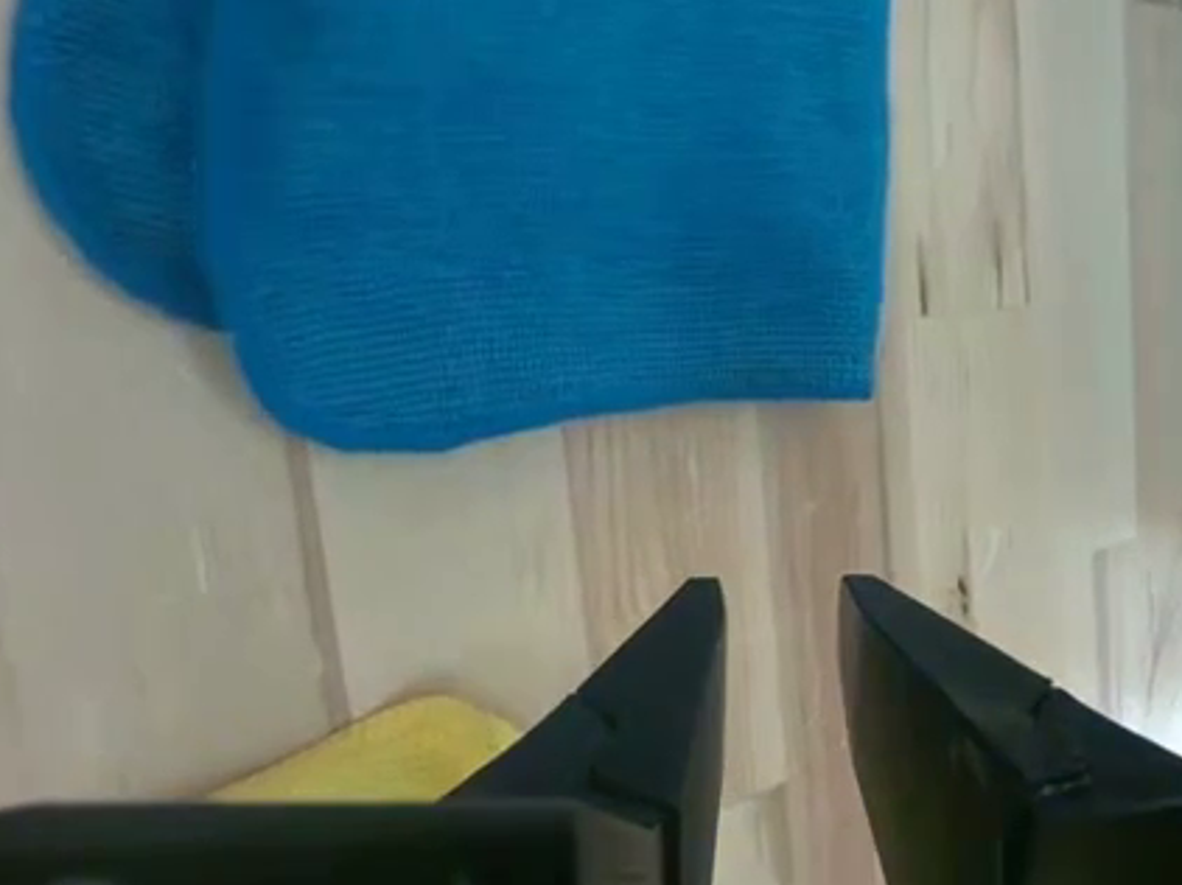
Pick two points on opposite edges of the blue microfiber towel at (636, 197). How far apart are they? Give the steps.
True size ~ 12.9 cm
Opposite edges: (205, 197), (883, 197)
Size in pixels = 883 - 205 = 678 px
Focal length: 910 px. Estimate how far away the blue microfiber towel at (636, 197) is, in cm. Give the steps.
Depth = focal length * true size / size in pixels = 910 * 12.9 / 678 = 17.3 cm
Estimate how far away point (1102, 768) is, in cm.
6.1
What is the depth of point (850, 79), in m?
0.188
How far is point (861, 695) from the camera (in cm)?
10.0
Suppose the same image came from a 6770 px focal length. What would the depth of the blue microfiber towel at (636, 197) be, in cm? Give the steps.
Depth = focal length * true size / size in pixels = 6770 * 12.9 / 678 = 128.8 cm
